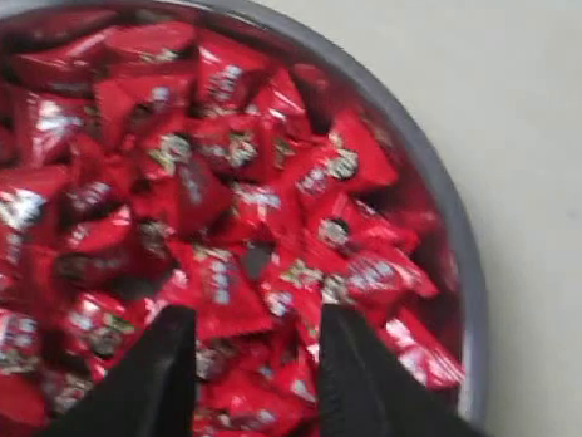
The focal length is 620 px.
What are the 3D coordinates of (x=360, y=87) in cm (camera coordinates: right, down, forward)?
(2.4, -4.5, 21.3)

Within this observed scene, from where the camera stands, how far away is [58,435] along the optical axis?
0.073 m

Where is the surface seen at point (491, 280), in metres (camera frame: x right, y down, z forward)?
(0.077, 0.024, 0.244)

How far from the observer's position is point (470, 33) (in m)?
0.265

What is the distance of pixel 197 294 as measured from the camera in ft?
0.654

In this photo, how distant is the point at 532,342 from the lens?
0.792ft

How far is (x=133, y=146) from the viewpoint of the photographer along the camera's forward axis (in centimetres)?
20.3

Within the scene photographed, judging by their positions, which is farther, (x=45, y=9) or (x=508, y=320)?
(x=508, y=320)

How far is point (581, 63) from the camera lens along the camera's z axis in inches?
10.63

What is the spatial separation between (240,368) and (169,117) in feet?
0.290

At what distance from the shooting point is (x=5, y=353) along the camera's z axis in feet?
0.606

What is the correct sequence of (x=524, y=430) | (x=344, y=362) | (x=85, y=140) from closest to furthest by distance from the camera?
(x=344, y=362) → (x=85, y=140) → (x=524, y=430)

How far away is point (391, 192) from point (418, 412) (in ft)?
0.491

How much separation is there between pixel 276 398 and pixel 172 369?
0.107 metres

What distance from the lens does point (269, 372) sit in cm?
21.0

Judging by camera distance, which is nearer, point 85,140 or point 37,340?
point 37,340

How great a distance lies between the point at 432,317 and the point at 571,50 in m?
0.142

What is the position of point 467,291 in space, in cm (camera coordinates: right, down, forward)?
(5.6, 2.3, 20.1)

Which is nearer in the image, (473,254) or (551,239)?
(473,254)

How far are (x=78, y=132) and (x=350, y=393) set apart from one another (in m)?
0.156

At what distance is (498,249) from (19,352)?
17.6cm

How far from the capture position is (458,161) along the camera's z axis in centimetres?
25.3

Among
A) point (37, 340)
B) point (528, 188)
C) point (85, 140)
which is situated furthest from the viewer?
point (528, 188)
